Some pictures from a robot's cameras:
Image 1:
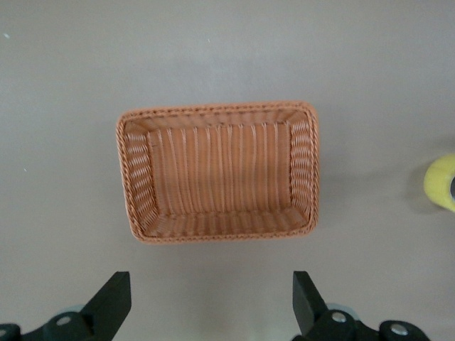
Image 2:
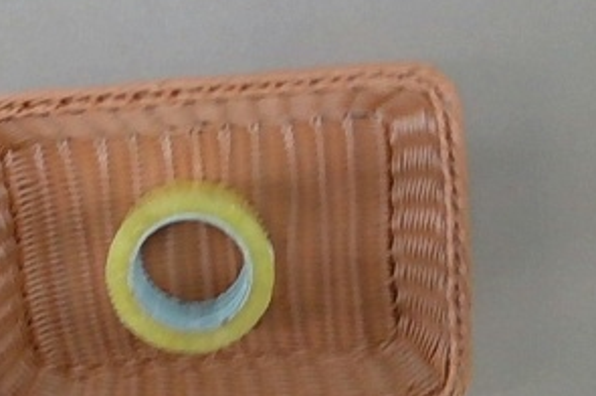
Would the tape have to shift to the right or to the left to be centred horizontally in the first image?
Left
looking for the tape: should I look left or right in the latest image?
Left
